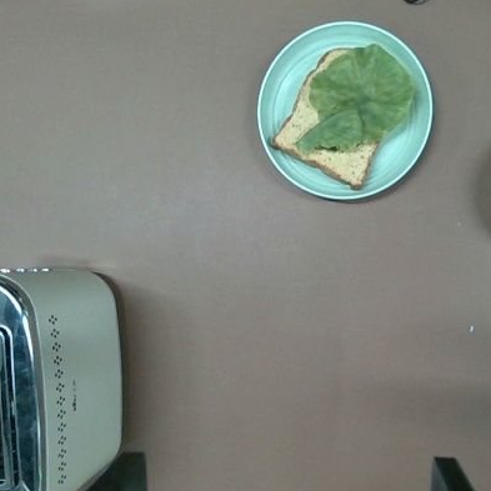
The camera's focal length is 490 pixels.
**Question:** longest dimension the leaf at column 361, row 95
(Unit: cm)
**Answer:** Approximately 14.7 cm.

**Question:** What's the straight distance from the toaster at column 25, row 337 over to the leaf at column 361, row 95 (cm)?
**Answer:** Approximately 42.4 cm.

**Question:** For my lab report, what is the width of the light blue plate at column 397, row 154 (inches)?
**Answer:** Approximately 7.9 in.

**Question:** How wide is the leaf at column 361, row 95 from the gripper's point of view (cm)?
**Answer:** Approximately 9.9 cm.

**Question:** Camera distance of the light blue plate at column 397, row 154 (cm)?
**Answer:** Approximately 56.3 cm.

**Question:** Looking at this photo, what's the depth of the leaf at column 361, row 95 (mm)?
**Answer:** Approximately 544 mm.

